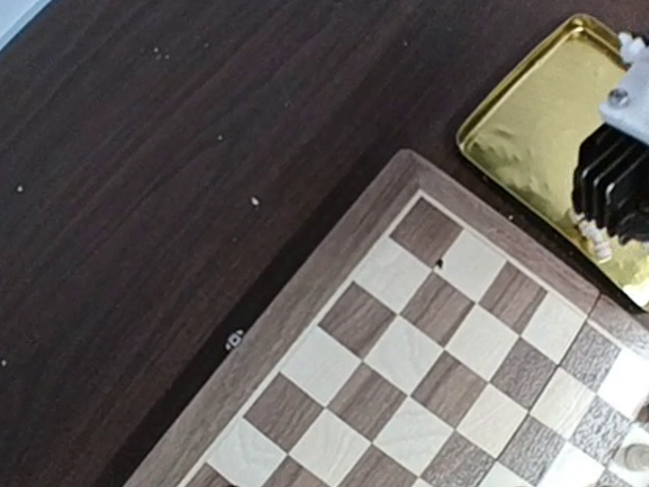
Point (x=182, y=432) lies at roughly 254 millimetres from the camera.
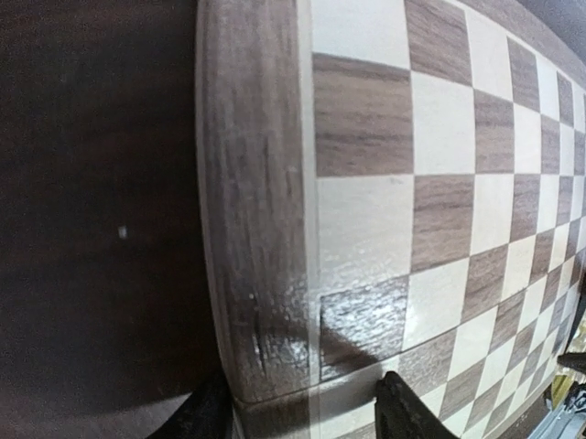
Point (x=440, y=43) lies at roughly 75 millimetres from the camera.
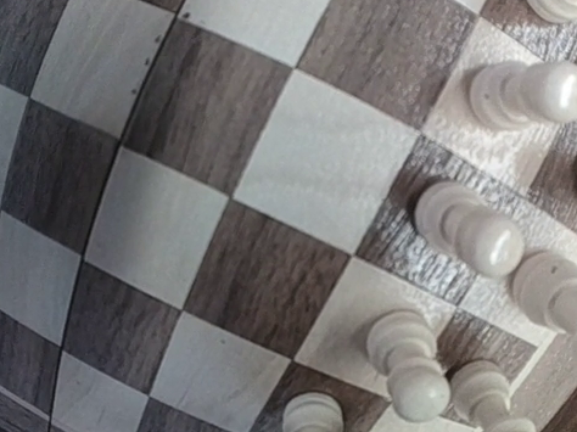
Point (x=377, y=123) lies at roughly 83 millimetres from the camera.
